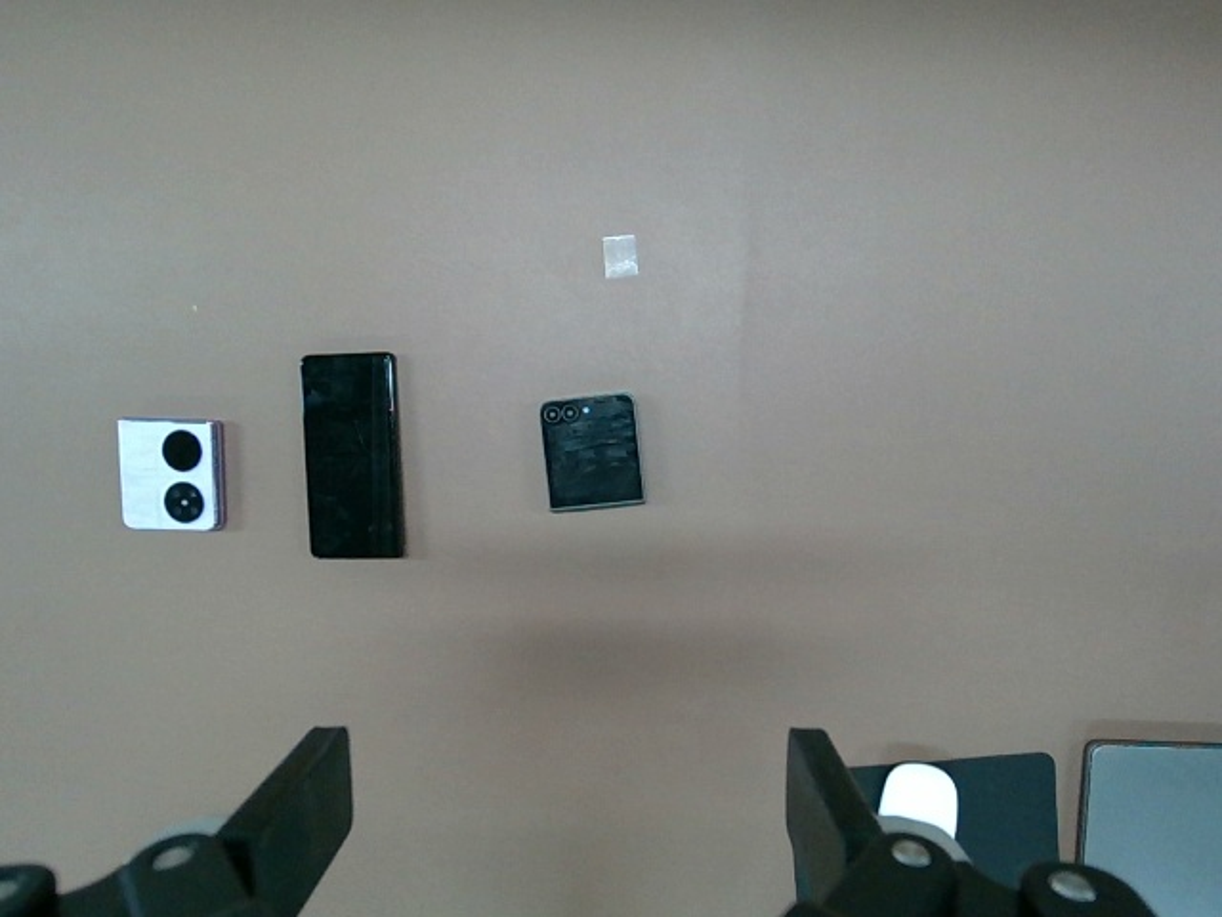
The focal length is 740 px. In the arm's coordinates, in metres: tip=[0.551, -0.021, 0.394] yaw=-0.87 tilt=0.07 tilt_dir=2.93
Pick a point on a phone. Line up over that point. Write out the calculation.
Phone: pixel (350, 400)
Where the gripper would land: (633, 480)
Error right in the picture ≈ -0.212 m
Error up in the picture ≈ 0.064 m
Picture right, in the arm's axes = (cos(yaw), sin(yaw)) = (cos(-0.87), sin(-0.87)) = (0.645, -0.764)
Picture up, in the arm's axes = (-sin(yaw), cos(yaw)) = (0.764, 0.645)
Move = error right × picture right + error up × picture up = -0.212 × (0.645, -0.764) + 0.064 × (0.764, 0.645) = (-0.088, 0.203) m
New position = tip + move = (0.551, -0.021) + (-0.088, 0.203) = (0.463, 0.182) m
Length of the move = √((-0.088)² + 0.203²) = 0.221 m
Lined up before the move (within 0.02 m)? 0.221 ≥ 0.02, so no
